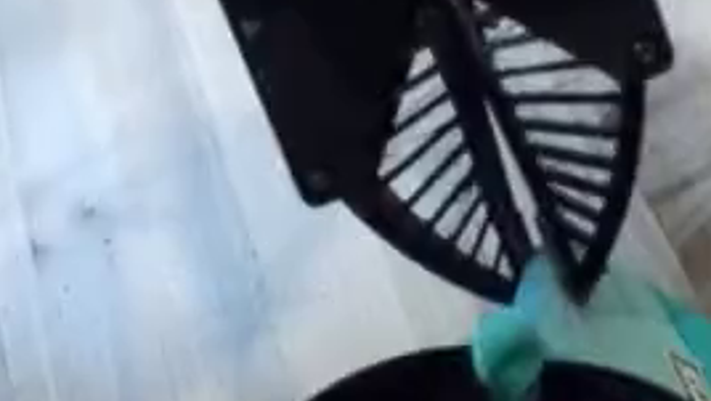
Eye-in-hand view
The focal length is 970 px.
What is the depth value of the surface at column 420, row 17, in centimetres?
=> 20.9 centimetres.
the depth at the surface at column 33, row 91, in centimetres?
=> 46.3 centimetres.
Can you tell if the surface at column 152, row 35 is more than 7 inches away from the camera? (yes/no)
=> Yes.
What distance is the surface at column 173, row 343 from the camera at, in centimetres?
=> 37.4 centimetres.
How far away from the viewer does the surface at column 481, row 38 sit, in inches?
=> 8.3 inches.
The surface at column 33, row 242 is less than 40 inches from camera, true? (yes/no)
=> Yes.
